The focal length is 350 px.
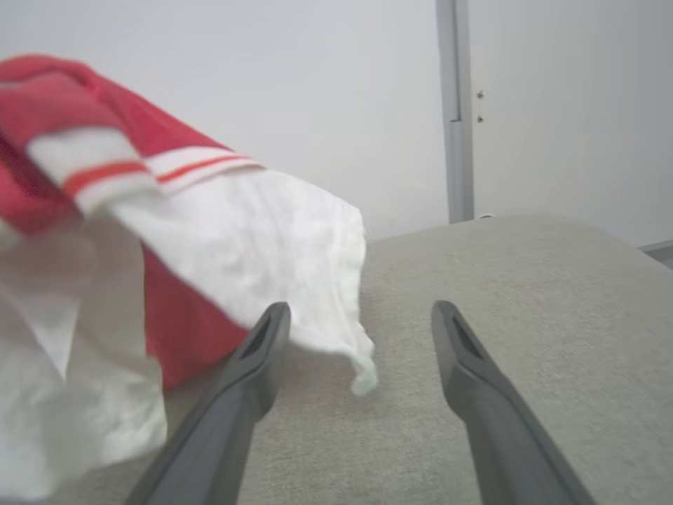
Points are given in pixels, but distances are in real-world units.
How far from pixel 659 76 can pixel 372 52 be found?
55.1 cm

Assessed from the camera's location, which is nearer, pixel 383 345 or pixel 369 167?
pixel 383 345

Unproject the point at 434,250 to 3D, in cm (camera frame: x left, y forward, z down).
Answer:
(-11.0, 38.1, -0.2)

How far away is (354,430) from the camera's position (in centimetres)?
21.6

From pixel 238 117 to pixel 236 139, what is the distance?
0.108 ft

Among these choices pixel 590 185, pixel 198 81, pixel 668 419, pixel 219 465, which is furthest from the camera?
pixel 590 185

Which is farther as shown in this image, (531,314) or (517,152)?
(517,152)

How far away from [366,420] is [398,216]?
43.2 centimetres

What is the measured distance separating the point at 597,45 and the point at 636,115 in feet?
0.555

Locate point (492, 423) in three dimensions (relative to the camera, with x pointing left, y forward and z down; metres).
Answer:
(-0.033, 0.071, 0.036)

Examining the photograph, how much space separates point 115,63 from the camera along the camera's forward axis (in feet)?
1.530

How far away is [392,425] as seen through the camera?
214 millimetres

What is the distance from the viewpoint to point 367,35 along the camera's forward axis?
48.2cm

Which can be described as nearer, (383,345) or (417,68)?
(383,345)

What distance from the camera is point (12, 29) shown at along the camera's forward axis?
17.11 inches

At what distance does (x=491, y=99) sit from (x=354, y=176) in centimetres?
27.2

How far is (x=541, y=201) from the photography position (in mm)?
677

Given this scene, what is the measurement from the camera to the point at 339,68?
49.7 cm

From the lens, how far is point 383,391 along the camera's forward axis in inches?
9.26

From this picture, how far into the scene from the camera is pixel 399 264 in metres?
0.371

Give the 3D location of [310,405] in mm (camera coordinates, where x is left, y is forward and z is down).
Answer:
(18, 238, 105)

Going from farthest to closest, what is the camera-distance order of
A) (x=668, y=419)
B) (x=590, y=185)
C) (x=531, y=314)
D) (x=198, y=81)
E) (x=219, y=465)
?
(x=590, y=185)
(x=198, y=81)
(x=531, y=314)
(x=668, y=419)
(x=219, y=465)
